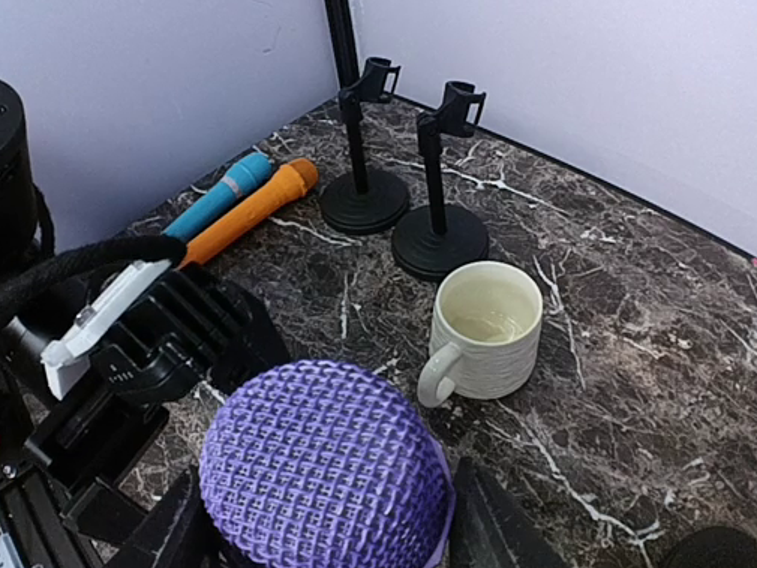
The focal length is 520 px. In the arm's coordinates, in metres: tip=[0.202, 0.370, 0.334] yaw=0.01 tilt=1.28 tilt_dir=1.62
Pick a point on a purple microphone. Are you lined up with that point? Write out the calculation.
Purple microphone: pixel (327, 489)
Going straight down, the gripper lands at: (334, 493)
Error right in the image ≈ 0.002 m
Error up in the image ≈ -0.007 m
Image right, in the arm's axes = (cos(yaw), sin(yaw)) = (cos(0.01), sin(0.01)) = (1.000, 0.010)
Image up, in the arm's axes = (-sin(yaw), cos(yaw)) = (-0.010, 1.000)
Move = error right × image right + error up × image up = 0.002 × (1.000, 0.010) + (-0.007) × (-0.010, 1.000) = (0.002, -0.007) m
New position = tip + move = (0.202, 0.370) + (0.002, -0.007) = (0.204, 0.363) m
Distance to move = √(0.002² + (-0.007)²) = 0.007 m
Lined up (within 0.02 m)? 0.007 < 0.02, so yes
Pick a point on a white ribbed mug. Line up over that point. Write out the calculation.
White ribbed mug: pixel (487, 312)
Going straight down, the gripper lands at: (334, 493)
Error right in the image ≈ 0.105 m
Error up in the image ≈ 0.254 m
Image right, in the arm's axes = (cos(yaw), sin(yaw)) = (cos(0.01), sin(0.01)) = (1.000, 0.010)
Image up, in the arm's axes = (-sin(yaw), cos(yaw)) = (-0.010, 1.000)
Move = error right × image right + error up × image up = 0.105 × (1.000, 0.010) + 0.254 × (-0.010, 1.000) = (0.102, 0.255) m
New position = tip + move = (0.202, 0.370) + (0.102, 0.255) = (0.304, 0.625) m
Distance to move = √(0.102² + 0.255²) = 0.275 m
Lined up before the move (within 0.02 m)? 0.275 ≥ 0.02, so no
